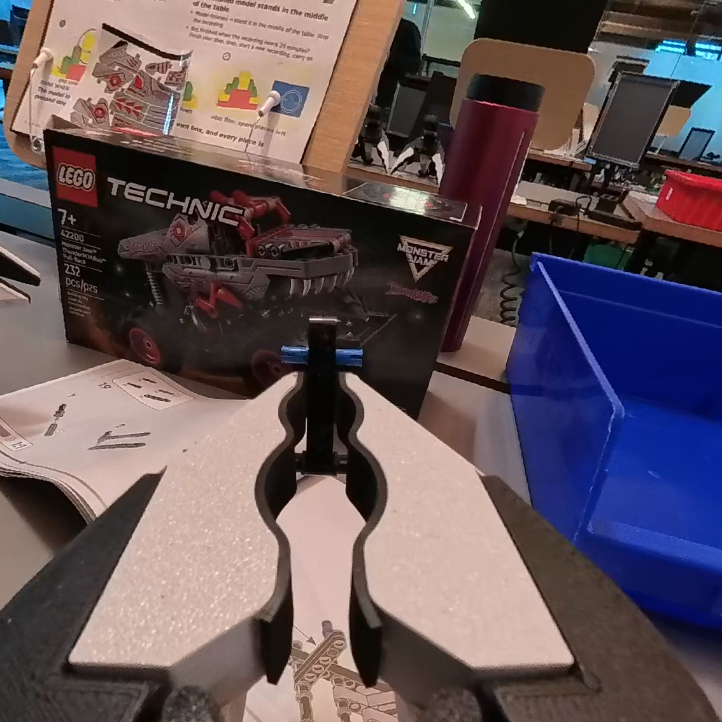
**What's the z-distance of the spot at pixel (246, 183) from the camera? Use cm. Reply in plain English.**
The camera sees the spot at pixel (246, 183) at a depth of 29.8 cm.

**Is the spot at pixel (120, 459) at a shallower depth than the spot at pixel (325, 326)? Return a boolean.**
false

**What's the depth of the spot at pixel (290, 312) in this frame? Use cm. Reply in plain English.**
The z-distance from the camera to the spot at pixel (290, 312) is 32.1 cm.

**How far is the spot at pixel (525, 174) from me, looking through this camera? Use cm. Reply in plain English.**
The spot at pixel (525, 174) is at a depth of 355.2 cm.

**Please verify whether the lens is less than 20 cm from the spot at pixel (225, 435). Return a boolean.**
true

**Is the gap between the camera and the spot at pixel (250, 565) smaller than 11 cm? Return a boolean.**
true

